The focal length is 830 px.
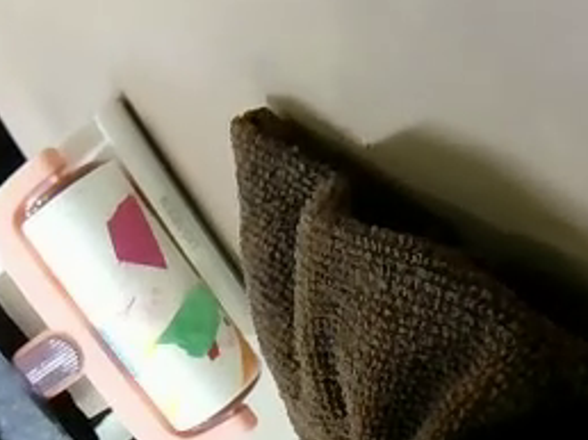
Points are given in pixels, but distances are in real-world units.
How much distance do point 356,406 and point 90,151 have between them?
21.5 centimetres

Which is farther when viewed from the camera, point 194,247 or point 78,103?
point 78,103

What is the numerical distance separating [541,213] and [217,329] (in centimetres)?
20.3

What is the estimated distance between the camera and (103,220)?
304mm

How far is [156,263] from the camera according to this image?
0.309 metres

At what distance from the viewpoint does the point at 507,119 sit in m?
0.124

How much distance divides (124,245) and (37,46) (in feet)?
0.515

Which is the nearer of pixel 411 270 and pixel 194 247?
pixel 411 270

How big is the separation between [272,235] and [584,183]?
7.1 cm

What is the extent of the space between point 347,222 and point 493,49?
36mm

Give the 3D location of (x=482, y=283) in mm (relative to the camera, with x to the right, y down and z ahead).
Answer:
(26, 9, 114)

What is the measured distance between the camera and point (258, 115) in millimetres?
194

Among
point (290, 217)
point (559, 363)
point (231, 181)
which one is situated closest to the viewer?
point (559, 363)

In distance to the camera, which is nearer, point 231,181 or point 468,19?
point 468,19

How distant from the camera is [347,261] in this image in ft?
0.428

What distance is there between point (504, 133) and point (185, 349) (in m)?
0.206

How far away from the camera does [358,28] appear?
0.146 meters

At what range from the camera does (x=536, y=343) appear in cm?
10.9

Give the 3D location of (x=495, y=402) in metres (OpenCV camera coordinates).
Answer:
(0.027, 0.025, 0.110)

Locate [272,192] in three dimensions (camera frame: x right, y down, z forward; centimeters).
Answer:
(-0.5, -0.6, 16.9)

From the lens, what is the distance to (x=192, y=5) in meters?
0.203

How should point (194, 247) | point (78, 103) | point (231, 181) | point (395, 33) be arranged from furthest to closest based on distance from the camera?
point (78, 103)
point (194, 247)
point (231, 181)
point (395, 33)

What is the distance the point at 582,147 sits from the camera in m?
0.113
